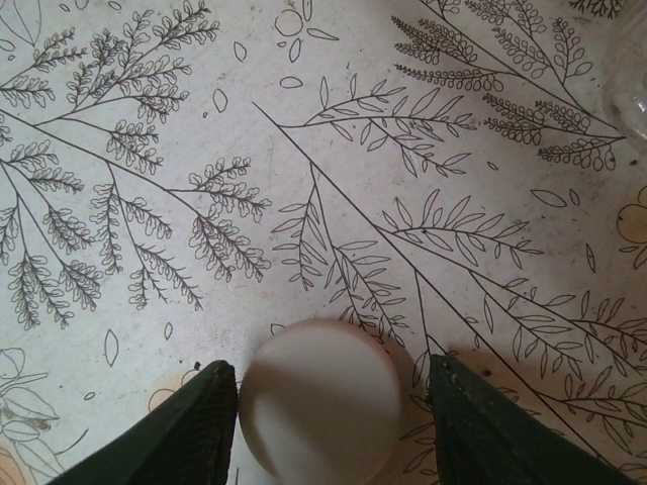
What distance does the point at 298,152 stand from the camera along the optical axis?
10.8 centimetres

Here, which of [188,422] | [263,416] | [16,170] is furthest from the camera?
[16,170]

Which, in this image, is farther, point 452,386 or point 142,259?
point 142,259

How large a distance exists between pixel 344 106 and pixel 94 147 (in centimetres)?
7.4

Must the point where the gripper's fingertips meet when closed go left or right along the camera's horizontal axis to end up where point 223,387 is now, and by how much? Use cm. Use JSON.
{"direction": "left", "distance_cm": 2.4}

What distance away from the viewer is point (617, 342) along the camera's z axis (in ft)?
0.315

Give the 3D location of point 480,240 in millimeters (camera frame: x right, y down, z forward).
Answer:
(40, -1, 101)

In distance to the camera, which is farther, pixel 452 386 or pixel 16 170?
pixel 16 170

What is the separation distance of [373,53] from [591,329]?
0.092 m

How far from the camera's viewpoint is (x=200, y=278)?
0.355 ft

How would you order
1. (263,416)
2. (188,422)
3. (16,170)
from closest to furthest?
(188,422), (263,416), (16,170)

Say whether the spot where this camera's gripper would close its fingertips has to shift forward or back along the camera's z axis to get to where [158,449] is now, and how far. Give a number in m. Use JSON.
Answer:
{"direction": "back", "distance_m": 0.039}

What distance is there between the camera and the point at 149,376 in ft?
0.353

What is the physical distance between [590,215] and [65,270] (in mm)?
144

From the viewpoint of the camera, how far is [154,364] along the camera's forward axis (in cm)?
10.8

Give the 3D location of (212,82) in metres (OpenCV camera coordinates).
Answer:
(-0.032, -0.047, 0.112)

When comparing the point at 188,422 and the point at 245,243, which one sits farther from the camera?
the point at 245,243

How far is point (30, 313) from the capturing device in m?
0.113

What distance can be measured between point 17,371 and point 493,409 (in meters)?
0.126

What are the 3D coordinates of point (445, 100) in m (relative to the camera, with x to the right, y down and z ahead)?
(0.032, -0.039, 0.105)

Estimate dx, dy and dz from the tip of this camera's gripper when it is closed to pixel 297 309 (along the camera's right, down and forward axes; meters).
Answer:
(-0.009, -0.015, 0.009)

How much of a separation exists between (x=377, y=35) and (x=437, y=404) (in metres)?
0.097

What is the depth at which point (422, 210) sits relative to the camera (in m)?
0.103

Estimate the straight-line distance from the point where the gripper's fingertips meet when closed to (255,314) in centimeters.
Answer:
2.7

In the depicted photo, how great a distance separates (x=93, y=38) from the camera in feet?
0.384

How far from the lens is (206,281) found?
0.354 ft

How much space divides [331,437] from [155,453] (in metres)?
0.047
